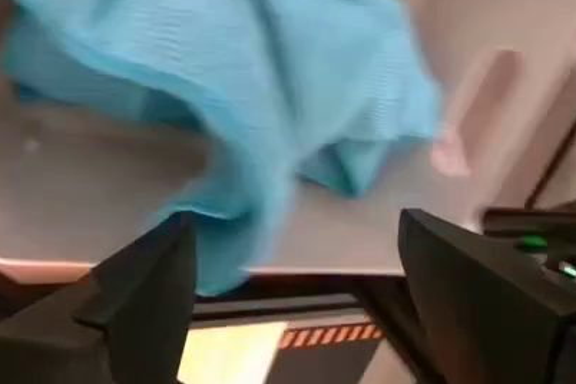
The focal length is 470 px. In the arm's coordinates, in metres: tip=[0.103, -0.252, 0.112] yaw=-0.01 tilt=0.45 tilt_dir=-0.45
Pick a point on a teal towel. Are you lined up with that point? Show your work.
Teal towel: pixel (222, 49)
Where the gripper would land: (239, 161)
Offset right in the picture ≈ 0.002 m
Offset up in the picture ≈ 0.029 m
Picture right, in the arm's axes = (cos(yaw), sin(yaw)) = (cos(-0.01), sin(-0.01)) = (1.000, -0.010)
Picture up, in the arm's axes = (-sin(yaw), cos(yaw)) = (0.010, 1.000)
Move = offset right * picture right + offset up * picture up = 0.002 * (1.000, -0.010) + 0.029 * (0.010, 1.000) = (0.002, 0.029) m
Target = tip + move = (0.103, -0.252) + (0.002, 0.029) = (0.105, -0.223) m
Distance to move = sqrt(0.002^2 + 0.029^2) = 0.029 m
Lined up (within 0.02 m)? 0.029 >= 0.02, so no
